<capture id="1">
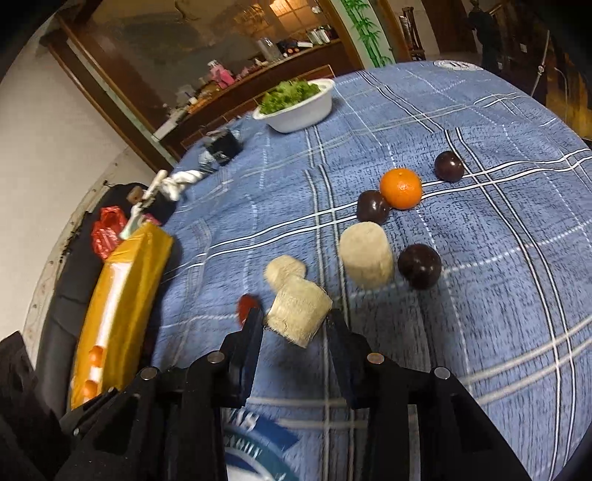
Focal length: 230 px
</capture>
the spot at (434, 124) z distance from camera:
8 inches
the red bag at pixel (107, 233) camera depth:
28 inches
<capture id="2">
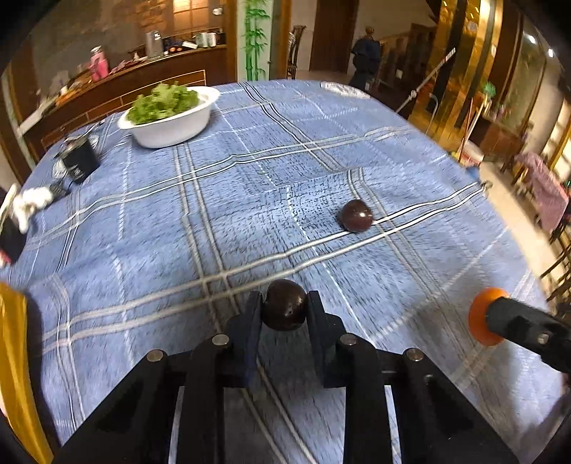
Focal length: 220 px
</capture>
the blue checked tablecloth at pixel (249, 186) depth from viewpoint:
8 inches
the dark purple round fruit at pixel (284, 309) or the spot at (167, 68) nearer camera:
the dark purple round fruit at pixel (284, 309)
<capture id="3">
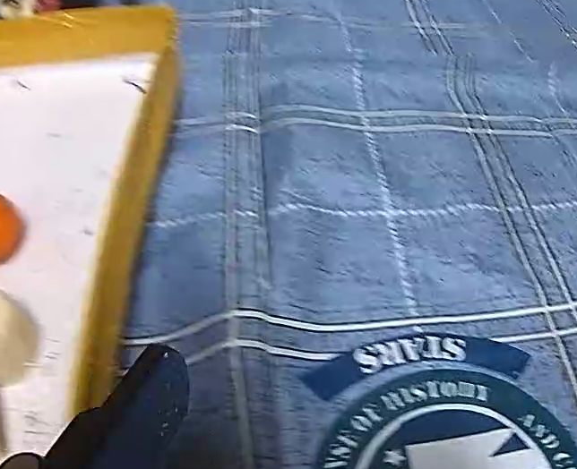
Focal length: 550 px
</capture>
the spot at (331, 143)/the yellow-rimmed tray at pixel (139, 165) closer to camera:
the yellow-rimmed tray at pixel (139, 165)
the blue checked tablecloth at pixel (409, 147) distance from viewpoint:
13 inches
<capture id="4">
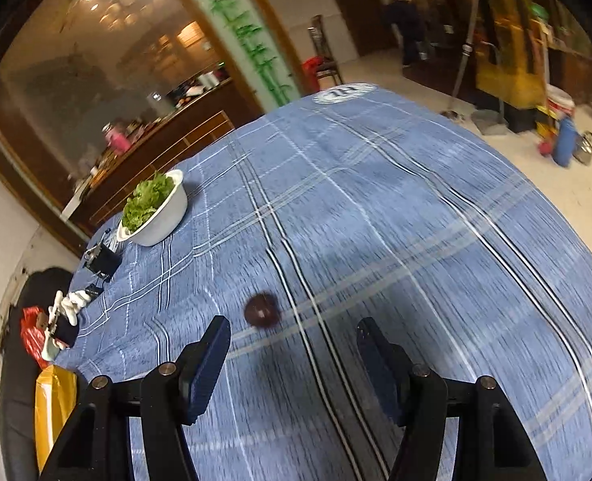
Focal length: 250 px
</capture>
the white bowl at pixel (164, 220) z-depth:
13 inches
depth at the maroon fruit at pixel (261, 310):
7 inches
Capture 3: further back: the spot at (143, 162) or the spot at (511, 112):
the spot at (511, 112)
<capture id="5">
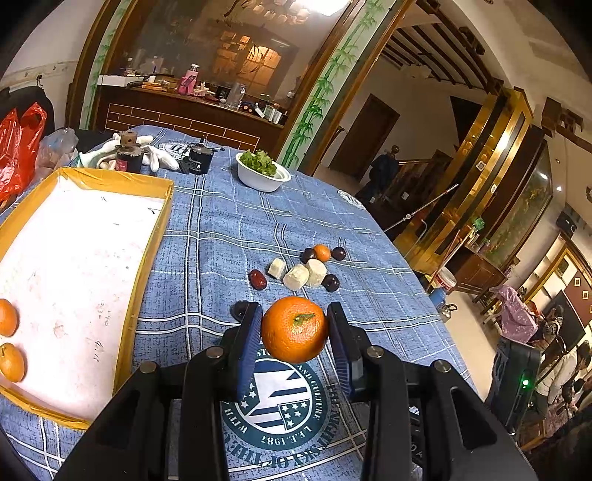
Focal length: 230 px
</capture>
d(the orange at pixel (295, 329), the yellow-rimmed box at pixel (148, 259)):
7 inches
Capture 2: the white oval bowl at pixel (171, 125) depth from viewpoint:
8 inches
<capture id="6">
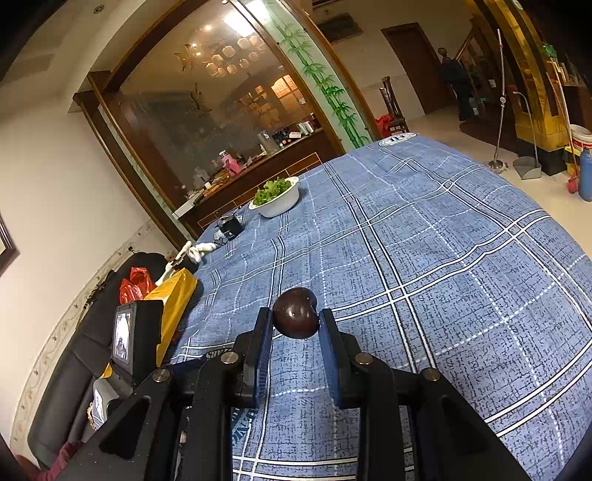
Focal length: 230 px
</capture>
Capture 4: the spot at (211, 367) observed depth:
3 inches
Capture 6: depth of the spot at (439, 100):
117 inches
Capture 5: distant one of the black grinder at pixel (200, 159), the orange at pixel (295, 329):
the black grinder
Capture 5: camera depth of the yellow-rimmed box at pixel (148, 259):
7 inches
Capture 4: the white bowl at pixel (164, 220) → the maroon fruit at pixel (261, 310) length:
9 inches
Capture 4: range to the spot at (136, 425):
6 inches
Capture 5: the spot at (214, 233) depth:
13 inches
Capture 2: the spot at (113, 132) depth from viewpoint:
11 inches
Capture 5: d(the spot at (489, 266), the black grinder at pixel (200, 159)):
159 inches
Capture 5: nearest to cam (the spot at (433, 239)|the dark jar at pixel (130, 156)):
the dark jar at pixel (130, 156)
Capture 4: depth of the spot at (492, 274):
5 inches
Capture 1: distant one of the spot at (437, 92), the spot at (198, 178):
the spot at (198, 178)
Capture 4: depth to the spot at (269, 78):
39 inches
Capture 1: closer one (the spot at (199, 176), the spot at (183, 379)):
the spot at (183, 379)
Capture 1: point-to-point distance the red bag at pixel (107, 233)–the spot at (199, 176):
28 inches
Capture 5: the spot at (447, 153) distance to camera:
156 inches
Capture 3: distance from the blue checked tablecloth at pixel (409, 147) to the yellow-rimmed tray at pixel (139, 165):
6 inches
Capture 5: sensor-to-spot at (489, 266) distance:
104 inches
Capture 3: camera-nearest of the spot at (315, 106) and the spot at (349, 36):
the spot at (315, 106)
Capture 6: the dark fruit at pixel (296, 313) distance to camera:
5 inches
